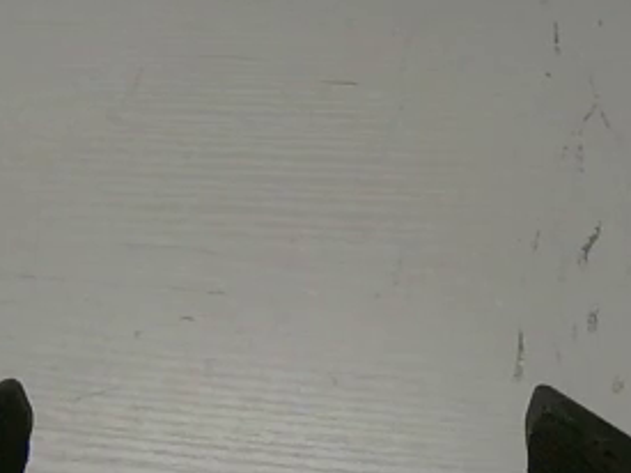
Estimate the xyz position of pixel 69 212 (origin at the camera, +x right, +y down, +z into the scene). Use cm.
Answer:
(-7.7, -0.7, 28.2)

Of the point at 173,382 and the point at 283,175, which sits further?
the point at 283,175

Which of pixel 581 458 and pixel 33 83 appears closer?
pixel 581 458

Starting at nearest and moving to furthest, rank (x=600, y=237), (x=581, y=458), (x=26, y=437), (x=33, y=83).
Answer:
(x=581, y=458) → (x=26, y=437) → (x=600, y=237) → (x=33, y=83)

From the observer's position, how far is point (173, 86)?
1.008 ft

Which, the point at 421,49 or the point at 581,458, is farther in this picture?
the point at 421,49

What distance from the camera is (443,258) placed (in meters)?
0.27

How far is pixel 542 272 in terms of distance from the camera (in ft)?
0.88

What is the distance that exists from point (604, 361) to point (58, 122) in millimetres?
188

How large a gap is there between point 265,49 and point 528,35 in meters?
0.09

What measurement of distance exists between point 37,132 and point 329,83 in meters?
0.10

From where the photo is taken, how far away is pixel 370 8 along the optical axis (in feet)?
1.06

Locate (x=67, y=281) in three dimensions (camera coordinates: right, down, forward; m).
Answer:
(-0.074, 0.014, 0.270)

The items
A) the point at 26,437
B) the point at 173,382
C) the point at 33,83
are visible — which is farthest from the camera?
the point at 33,83

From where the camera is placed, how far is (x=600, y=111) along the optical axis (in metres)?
0.30

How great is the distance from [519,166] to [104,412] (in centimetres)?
14.8

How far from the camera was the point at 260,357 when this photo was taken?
256 millimetres

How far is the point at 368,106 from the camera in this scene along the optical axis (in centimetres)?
30.1

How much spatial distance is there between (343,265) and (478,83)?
83mm

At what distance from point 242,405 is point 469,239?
0.280 ft

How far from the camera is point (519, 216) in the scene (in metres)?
0.28

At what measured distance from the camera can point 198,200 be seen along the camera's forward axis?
0.931 ft

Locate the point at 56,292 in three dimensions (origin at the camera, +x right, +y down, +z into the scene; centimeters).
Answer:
(-7.8, 1.7, 26.8)
